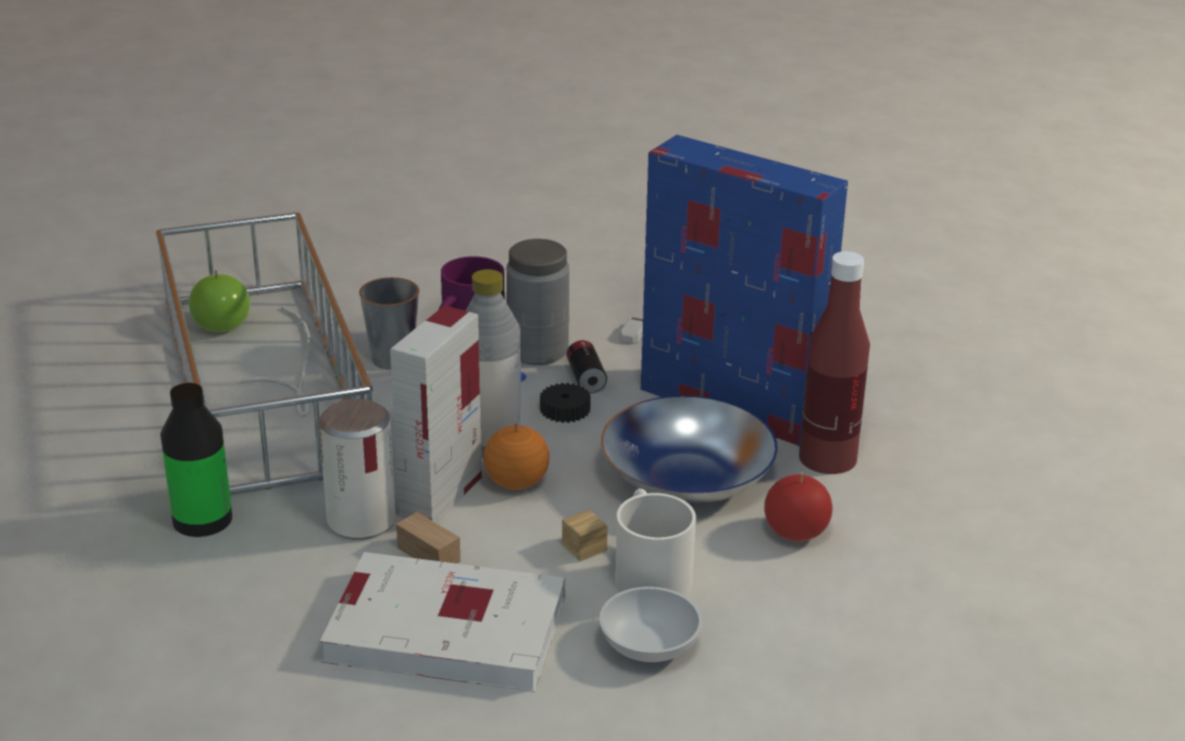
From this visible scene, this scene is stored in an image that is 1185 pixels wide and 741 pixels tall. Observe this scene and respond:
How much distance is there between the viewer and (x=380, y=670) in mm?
1468

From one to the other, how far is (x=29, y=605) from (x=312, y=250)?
55.5 cm

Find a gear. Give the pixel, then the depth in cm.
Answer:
(565, 402), 181.3 cm

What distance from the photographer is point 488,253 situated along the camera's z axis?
214.6cm

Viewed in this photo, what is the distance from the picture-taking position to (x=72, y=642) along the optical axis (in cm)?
149.5

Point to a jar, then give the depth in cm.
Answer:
(540, 298), 186.2 cm

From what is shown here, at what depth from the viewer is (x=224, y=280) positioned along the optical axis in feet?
6.37

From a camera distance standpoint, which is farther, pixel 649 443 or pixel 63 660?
pixel 649 443

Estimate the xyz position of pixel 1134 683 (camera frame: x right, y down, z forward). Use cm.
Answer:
(46.7, 26.9, 146.8)

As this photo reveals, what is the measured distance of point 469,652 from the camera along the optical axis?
145.4 cm

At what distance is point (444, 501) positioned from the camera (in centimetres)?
165.7

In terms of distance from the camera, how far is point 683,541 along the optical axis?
1522 mm

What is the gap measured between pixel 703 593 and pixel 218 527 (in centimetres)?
46.8

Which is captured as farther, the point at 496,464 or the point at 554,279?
the point at 554,279

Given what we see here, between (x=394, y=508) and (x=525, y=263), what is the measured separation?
13.43 inches

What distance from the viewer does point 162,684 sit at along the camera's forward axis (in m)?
1.45

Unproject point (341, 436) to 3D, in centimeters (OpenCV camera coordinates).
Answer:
(-23.1, 6.1, 156.6)

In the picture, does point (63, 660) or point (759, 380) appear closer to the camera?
point (63, 660)

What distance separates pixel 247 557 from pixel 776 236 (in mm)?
597
